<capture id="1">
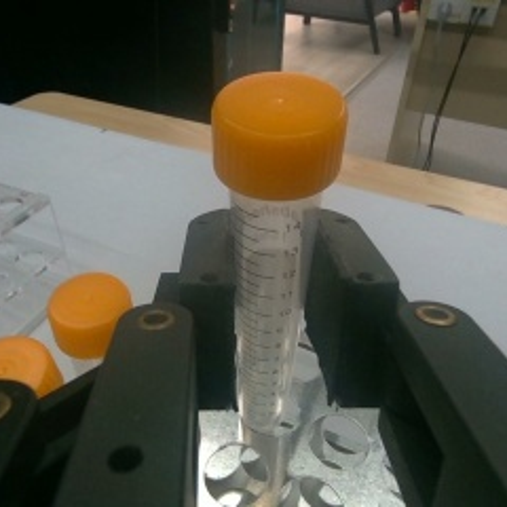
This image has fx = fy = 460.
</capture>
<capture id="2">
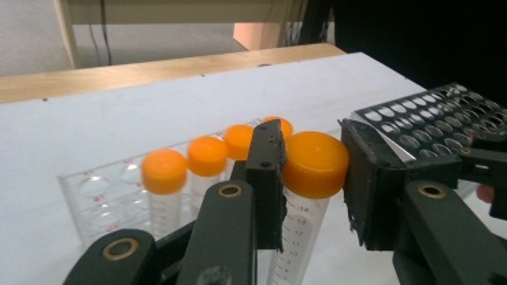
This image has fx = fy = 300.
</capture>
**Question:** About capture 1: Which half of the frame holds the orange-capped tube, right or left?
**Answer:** left

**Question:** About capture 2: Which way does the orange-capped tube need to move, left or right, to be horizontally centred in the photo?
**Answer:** right

